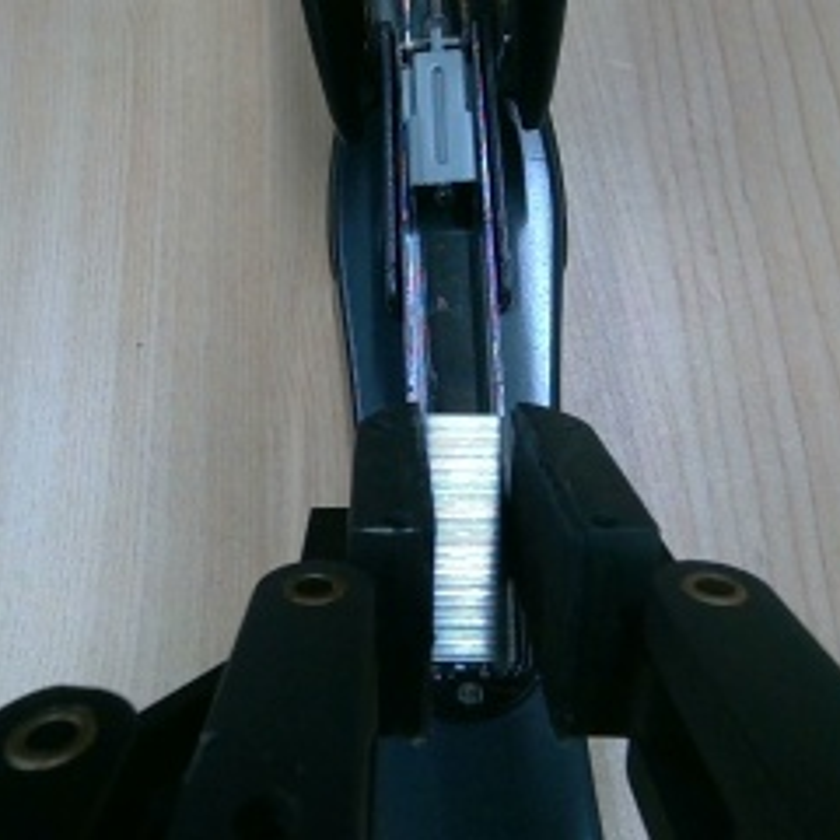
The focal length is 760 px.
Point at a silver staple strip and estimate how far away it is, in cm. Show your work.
Pixel: (467, 526)
Endpoints: (462, 414), (462, 663)
Span in the image = 663 - 414 = 249 px
Real span: about 3.3 cm
Distance from the camera = focal length * real span / span in the image = 760 * 3.3 / 249 = 10.1 cm
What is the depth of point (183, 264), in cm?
18.7
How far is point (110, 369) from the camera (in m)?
0.181
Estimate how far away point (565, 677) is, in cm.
7.9
